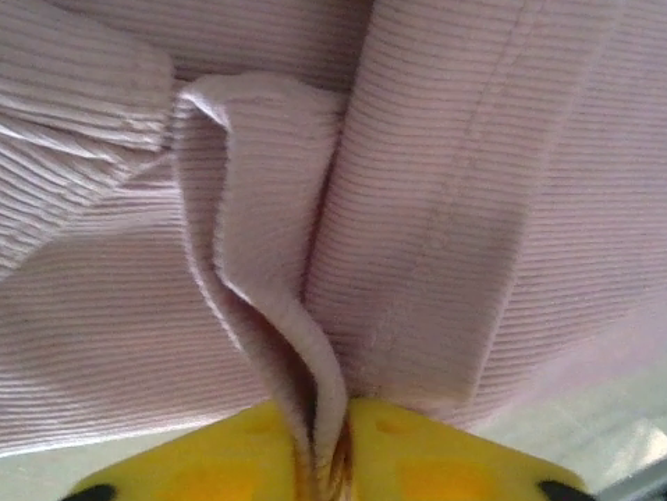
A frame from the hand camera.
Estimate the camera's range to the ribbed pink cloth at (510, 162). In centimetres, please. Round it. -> 9 cm.
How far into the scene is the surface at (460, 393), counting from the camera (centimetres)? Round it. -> 10 cm.
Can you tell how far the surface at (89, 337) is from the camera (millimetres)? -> 101 mm.
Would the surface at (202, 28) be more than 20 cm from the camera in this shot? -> No.
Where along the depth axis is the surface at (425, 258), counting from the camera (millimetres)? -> 94 mm.
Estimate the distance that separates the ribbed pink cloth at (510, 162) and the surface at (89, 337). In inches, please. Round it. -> 3 in.
